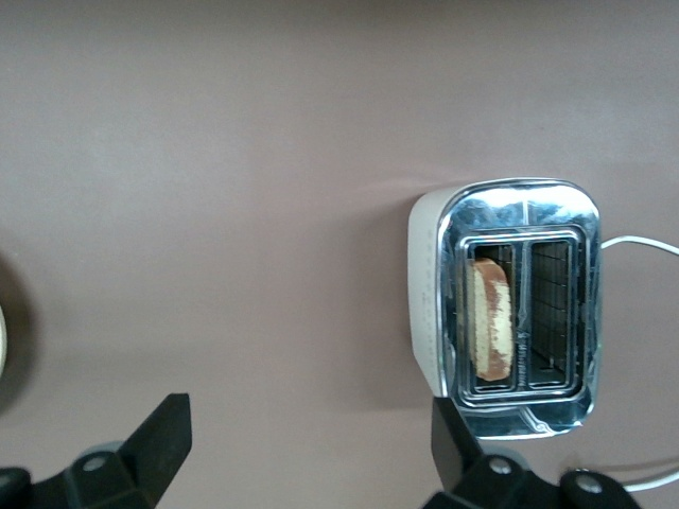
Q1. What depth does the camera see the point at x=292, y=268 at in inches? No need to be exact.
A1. 22 inches

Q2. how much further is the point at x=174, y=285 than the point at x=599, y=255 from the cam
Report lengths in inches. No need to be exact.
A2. 7 inches

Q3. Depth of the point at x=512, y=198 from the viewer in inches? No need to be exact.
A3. 14 inches

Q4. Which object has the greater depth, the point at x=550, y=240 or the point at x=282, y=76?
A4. the point at x=282, y=76

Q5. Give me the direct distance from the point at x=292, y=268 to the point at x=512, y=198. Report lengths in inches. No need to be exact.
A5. 12 inches

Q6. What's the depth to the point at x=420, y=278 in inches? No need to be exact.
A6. 17 inches

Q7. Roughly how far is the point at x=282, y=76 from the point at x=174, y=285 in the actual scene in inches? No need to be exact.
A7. 12 inches

